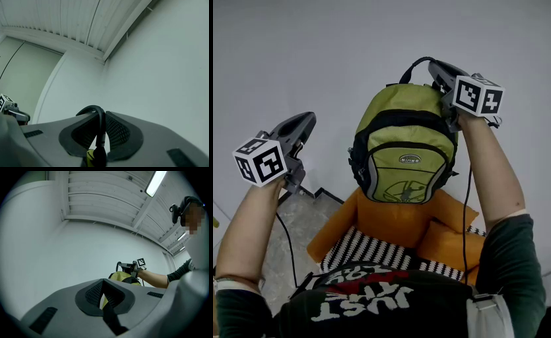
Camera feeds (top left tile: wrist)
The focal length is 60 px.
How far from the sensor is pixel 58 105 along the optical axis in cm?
95.4

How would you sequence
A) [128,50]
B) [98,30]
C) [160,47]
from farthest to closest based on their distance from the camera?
[98,30] > [128,50] > [160,47]

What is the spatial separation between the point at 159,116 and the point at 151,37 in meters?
0.686

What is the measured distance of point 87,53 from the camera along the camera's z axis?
145.1 centimetres

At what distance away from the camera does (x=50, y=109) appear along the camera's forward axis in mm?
870

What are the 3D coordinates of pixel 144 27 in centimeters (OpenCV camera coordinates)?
(51.5, -70.3, 58.5)

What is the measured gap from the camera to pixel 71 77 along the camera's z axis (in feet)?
3.892

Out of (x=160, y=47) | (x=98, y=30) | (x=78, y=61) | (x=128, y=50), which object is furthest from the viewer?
(x=78, y=61)

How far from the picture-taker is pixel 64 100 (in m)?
1.019

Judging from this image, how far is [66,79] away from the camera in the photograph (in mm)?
1130

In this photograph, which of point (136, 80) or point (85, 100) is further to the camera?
point (85, 100)

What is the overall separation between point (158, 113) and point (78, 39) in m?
1.845

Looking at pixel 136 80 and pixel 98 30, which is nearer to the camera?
pixel 136 80

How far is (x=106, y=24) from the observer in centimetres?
92.7

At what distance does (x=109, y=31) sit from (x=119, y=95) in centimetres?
118.5

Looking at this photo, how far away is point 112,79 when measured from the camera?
104.1 cm

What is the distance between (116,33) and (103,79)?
93.3 centimetres

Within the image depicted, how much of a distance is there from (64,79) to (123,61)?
109.1cm

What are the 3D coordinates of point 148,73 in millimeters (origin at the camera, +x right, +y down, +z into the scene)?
(342, -79, 449)

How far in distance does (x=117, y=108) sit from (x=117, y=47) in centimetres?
125.2

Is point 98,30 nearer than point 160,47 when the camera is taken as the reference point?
No

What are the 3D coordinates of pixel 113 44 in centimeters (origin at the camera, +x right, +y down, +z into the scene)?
(17.5, -71.8, 107.6)

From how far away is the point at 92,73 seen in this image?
138.1cm
